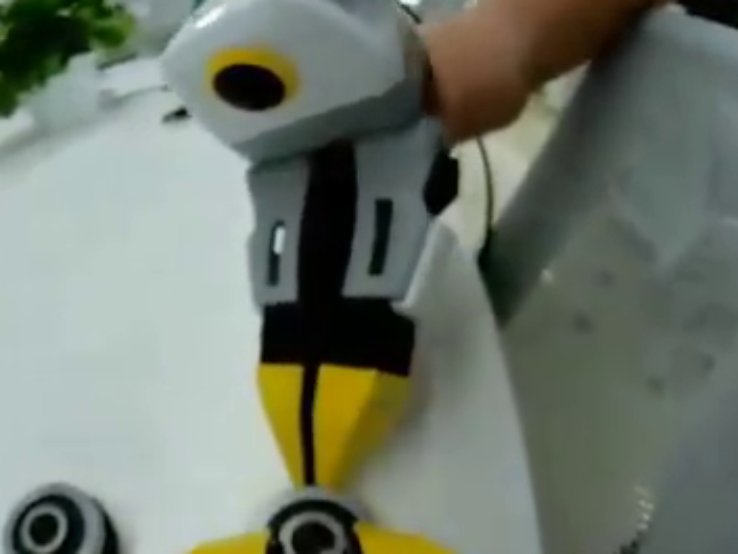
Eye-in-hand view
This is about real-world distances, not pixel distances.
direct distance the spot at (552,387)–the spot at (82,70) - 137.3 cm
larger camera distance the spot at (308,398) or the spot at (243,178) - the spot at (243,178)
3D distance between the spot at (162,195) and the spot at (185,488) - 28.0 cm
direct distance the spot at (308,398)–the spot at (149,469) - 7.2 cm
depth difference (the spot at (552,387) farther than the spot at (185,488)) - 105.7 cm
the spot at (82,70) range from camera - 60.2 cm
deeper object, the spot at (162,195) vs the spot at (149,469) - the spot at (162,195)
